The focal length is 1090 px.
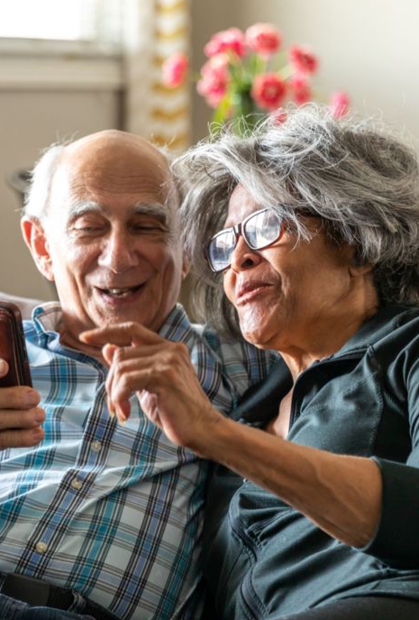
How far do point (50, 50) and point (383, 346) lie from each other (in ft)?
8.40

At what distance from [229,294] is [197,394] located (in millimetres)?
456

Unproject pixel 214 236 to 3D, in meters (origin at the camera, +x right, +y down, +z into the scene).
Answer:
(0.01, -0.11, 1.59)

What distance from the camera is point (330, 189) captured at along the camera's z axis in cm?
144

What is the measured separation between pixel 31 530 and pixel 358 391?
50 cm

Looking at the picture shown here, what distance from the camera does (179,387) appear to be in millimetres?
1098

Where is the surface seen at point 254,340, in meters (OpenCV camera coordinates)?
(0.06, 0.04, 1.48)

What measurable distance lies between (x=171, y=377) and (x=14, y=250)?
102 inches

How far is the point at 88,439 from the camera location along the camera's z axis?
1.59 meters

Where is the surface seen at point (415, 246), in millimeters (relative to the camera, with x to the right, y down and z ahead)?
(286, -88, 1513)

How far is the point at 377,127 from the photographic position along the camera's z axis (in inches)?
60.8

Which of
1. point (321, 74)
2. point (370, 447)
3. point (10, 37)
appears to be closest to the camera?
point (370, 447)

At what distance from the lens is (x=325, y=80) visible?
4106mm

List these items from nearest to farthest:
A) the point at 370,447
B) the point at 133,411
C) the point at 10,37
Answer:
1. the point at 370,447
2. the point at 133,411
3. the point at 10,37

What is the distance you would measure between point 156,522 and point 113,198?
0.52m

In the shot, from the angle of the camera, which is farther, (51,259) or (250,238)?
(51,259)

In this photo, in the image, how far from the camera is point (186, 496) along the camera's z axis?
159 centimetres

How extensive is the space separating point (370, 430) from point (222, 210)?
1.57 feet

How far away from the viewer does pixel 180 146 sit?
158 inches

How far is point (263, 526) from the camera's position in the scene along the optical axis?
143 cm

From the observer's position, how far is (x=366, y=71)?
401 centimetres

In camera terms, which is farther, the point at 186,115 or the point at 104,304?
the point at 186,115

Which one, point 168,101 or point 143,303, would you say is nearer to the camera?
point 143,303
